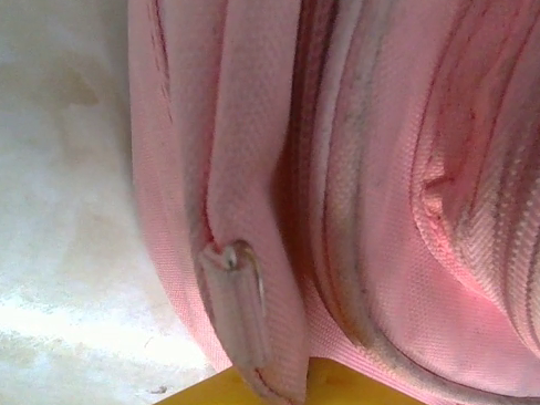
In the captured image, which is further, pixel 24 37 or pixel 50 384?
pixel 50 384

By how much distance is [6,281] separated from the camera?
0.127m

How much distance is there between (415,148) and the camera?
8.9cm

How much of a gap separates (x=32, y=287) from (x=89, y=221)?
25 mm

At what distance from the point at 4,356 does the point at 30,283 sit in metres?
0.025

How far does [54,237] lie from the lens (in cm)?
13.0

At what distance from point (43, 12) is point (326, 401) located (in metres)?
0.113

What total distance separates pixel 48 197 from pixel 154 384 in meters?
0.080

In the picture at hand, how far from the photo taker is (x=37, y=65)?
116mm

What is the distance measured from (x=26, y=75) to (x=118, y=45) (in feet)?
0.082

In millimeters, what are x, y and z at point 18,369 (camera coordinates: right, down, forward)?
(-78, 52, 136)

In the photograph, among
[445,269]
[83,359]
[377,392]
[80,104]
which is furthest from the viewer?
[83,359]

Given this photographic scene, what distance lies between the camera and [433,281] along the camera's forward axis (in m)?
0.098

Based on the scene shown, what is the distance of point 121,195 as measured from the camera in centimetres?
13.5

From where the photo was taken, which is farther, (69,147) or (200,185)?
(69,147)

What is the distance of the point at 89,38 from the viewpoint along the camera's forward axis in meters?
0.120

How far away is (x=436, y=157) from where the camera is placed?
0.089m

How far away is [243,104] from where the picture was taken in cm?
7.0

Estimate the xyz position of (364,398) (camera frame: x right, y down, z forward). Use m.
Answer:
(0.016, 0.033, 0.071)

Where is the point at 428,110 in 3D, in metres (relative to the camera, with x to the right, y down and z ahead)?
(0.032, -0.019, 0.087)

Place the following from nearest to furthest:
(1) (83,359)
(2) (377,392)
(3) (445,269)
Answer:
(2) (377,392) < (3) (445,269) < (1) (83,359)

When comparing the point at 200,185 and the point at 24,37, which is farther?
the point at 24,37
